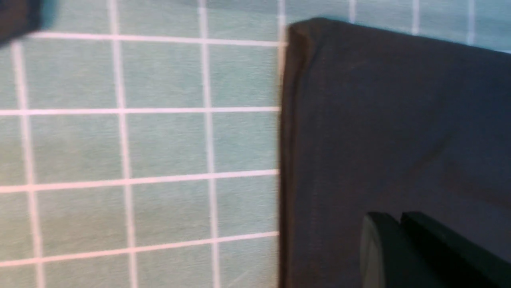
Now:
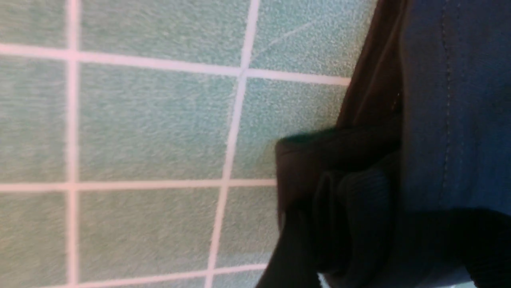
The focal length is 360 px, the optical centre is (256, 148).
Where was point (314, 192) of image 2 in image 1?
out of view
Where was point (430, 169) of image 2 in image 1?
out of view
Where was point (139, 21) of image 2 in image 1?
out of view
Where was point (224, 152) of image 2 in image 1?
out of view
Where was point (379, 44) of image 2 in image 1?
[282, 272]
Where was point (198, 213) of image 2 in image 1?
out of view
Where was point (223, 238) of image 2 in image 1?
out of view
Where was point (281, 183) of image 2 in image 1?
out of view
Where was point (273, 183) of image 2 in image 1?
out of view
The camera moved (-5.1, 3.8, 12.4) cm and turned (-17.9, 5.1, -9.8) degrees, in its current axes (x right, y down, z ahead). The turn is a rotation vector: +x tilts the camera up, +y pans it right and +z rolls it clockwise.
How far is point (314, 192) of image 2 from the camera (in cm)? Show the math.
Same point in image 1: out of view, so can't triangulate
Depth: about 11.8 cm
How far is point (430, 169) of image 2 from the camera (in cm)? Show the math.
Same point in image 1: out of view, so can't triangulate
Depth: about 10.1 cm
